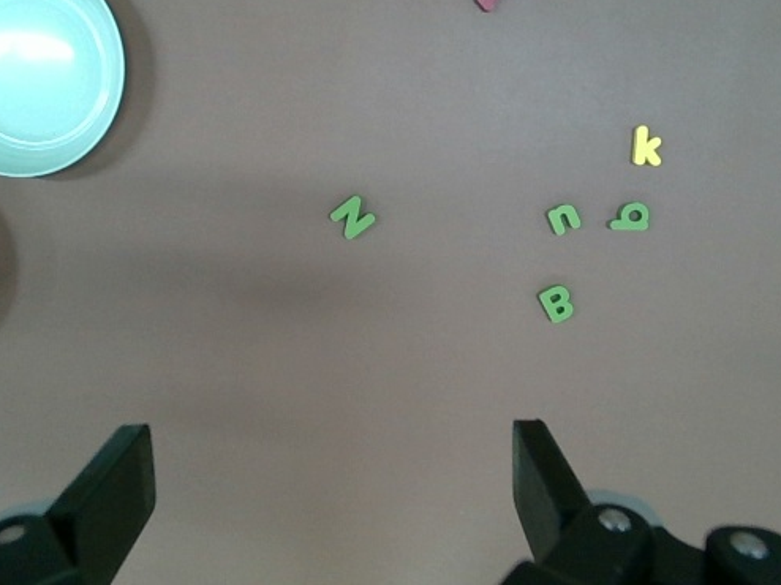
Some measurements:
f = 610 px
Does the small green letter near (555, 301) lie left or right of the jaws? That's right.
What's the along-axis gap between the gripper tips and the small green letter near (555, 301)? The small green letter near (555, 301) is 38.0 centimeters ahead.
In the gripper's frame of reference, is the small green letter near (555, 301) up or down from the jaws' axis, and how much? The up/down move of the end effector in its own frame that lines it up with the small green letter near (555, 301) is 6.9 centimeters down.
